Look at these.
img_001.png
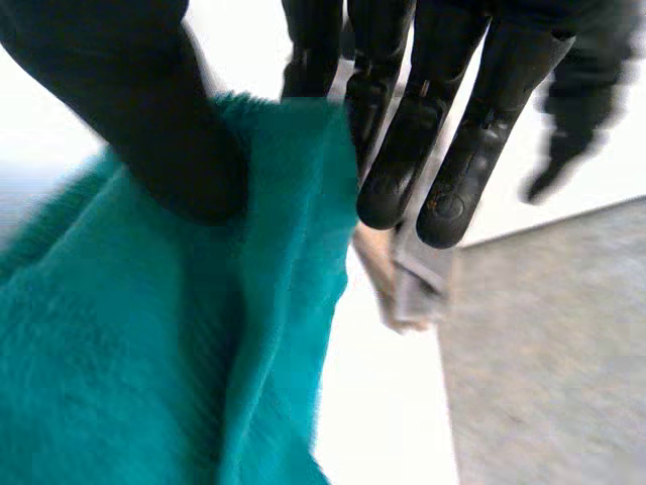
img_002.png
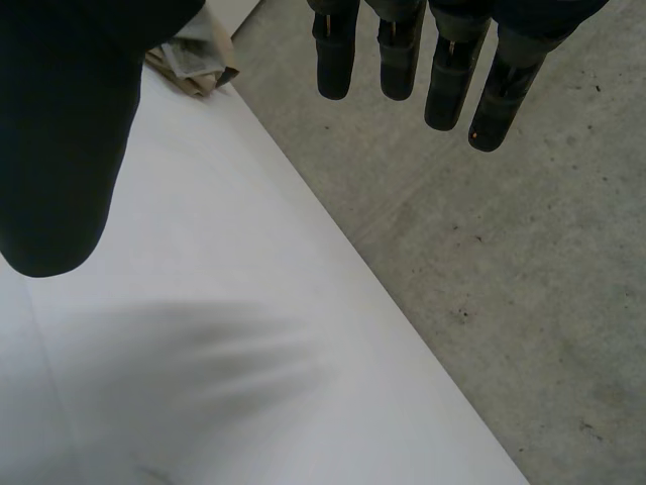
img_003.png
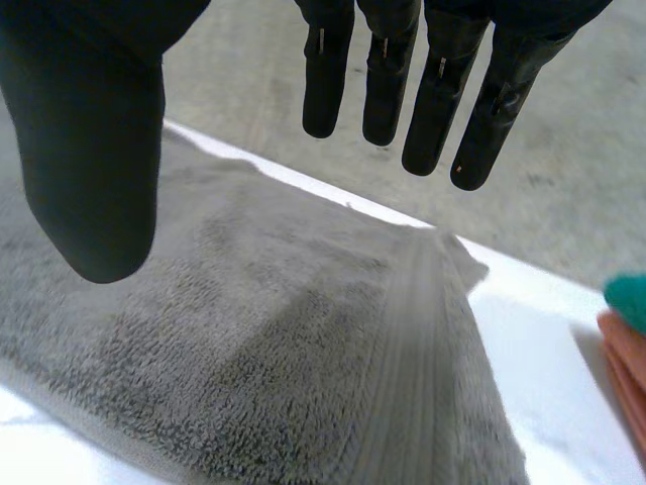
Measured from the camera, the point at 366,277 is 31.1 cm away.
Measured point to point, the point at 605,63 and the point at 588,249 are 22.7 cm apart.
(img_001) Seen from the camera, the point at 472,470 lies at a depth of 57.7 cm.
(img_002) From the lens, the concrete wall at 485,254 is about 60.3 cm away.
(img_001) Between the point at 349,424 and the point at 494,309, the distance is 50.8 cm.
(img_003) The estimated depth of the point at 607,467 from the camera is 19.2 cm.
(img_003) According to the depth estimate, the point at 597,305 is 45.6 cm from the camera.
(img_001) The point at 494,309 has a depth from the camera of 72.8 cm.
